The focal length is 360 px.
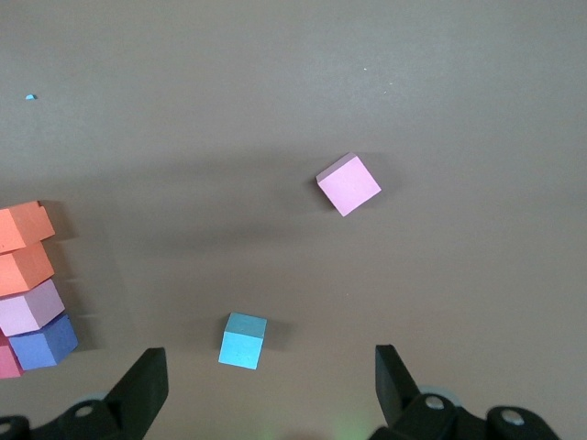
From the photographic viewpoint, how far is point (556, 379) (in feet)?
2.034

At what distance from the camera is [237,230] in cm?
55.8

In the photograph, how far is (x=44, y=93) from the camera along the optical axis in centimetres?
50.8

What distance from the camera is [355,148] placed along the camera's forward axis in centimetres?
51.9

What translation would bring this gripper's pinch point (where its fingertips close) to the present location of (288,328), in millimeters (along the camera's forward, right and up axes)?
(441, -1, -123)

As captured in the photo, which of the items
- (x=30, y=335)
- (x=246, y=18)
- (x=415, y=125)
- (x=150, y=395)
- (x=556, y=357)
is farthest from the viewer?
(x=556, y=357)

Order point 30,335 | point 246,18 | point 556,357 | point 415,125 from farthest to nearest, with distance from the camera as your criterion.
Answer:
point 556,357, point 30,335, point 415,125, point 246,18

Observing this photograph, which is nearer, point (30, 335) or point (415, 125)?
point (415, 125)

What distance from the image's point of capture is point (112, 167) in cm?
53.5

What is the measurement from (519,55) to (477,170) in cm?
16.1

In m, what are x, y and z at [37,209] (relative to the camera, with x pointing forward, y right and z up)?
(0.548, -0.402, 0.019)

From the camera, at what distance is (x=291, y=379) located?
633 millimetres

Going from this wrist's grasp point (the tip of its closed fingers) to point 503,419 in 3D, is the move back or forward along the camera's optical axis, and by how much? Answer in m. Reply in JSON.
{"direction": "back", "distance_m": 0.069}

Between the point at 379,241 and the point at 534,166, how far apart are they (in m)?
0.251

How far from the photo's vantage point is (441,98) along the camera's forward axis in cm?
49.7

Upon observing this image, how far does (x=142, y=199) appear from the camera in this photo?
54.9 centimetres

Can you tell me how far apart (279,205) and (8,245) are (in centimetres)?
39.4

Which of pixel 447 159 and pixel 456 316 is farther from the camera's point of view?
pixel 456 316

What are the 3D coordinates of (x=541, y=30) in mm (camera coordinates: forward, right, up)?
(470, 329, 255)

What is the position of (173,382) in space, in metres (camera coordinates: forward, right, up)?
(0.642, -0.221, -0.294)

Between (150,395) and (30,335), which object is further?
(30,335)

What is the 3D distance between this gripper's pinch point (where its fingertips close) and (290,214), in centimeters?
39.2

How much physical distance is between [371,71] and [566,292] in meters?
0.475

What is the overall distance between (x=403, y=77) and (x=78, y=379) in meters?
0.751

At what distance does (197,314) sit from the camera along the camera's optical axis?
23.70 inches

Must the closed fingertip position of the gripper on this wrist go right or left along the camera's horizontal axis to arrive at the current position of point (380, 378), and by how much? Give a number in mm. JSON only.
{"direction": "right", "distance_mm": 44}

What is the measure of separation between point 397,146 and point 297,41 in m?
0.202
